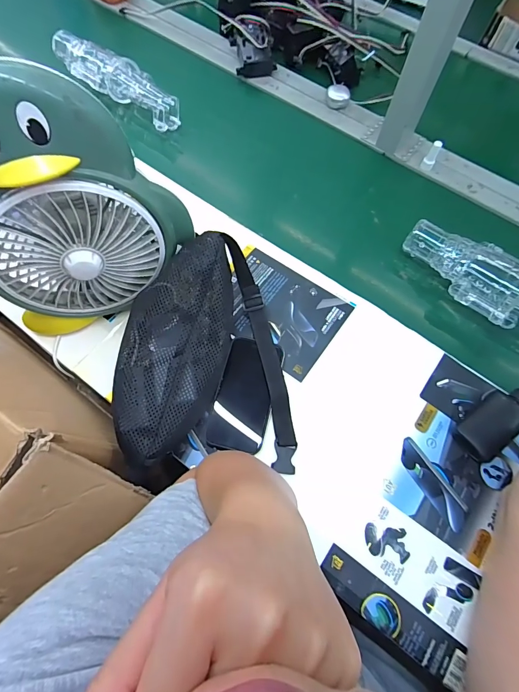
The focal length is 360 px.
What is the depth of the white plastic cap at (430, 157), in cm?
64.1
